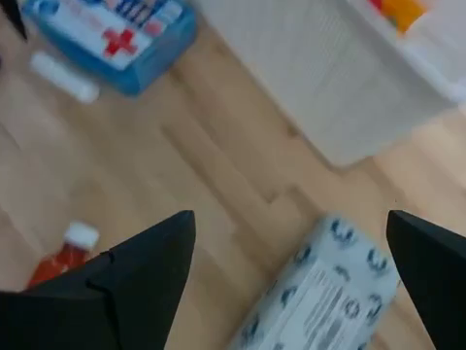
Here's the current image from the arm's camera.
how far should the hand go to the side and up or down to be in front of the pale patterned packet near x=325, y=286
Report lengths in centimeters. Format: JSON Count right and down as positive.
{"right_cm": 4.5, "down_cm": 15.6}

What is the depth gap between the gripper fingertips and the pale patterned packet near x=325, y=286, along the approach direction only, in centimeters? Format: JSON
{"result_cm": 15.7}

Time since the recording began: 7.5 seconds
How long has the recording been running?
It has been running for 7.5 seconds.

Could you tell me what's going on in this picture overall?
A gripper with two dark fingers is held over a wooden surface with several objects scattered on it. There is a pale container at the upper right, a packet marked with a cross at the upper left, a small bottle at the lower left and another packet near the bottom. The whole view is rather blurry.

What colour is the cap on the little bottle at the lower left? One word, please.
White

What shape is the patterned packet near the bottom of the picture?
Rectangular with rounded corners

